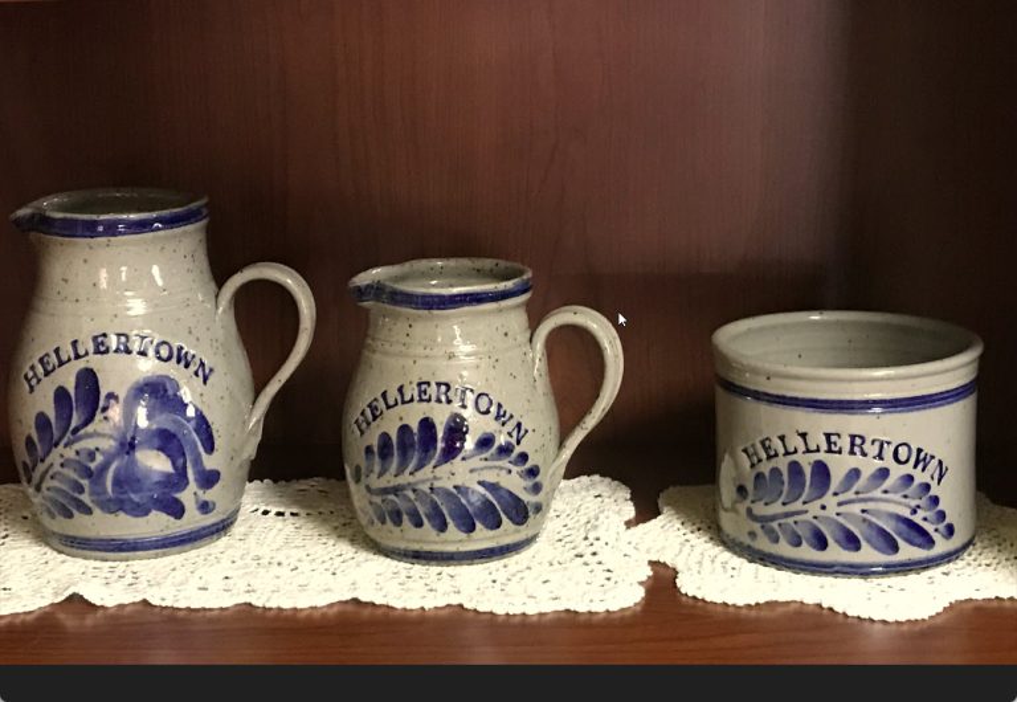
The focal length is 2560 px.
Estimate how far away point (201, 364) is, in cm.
126.1
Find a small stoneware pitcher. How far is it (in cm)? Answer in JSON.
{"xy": [135, 376], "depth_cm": 124.3}
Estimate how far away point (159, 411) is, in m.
1.247
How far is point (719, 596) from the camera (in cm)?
120.7
